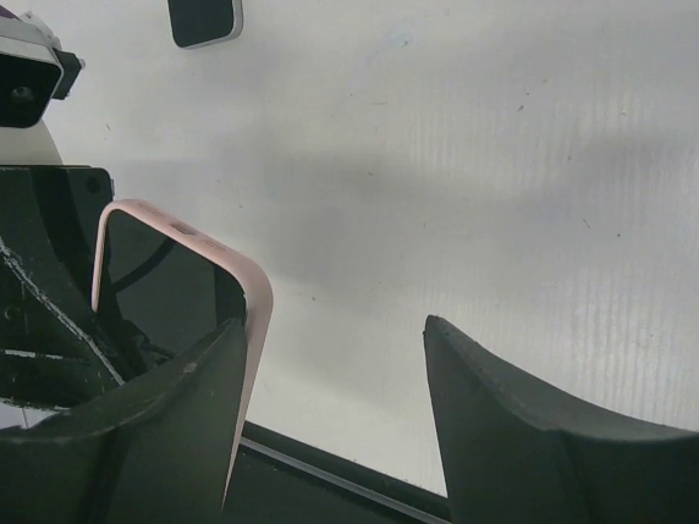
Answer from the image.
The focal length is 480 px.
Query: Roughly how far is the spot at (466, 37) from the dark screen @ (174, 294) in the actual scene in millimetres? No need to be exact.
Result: approx 204 mm
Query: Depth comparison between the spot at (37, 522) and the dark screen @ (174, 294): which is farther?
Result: It would be the dark screen @ (174, 294).
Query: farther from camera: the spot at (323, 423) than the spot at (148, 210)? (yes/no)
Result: Yes
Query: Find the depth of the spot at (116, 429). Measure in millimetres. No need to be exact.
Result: 65 mm, roughly.
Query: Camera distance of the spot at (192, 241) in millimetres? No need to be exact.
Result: Close to 154 mm.
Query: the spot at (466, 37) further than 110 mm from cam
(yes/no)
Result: Yes
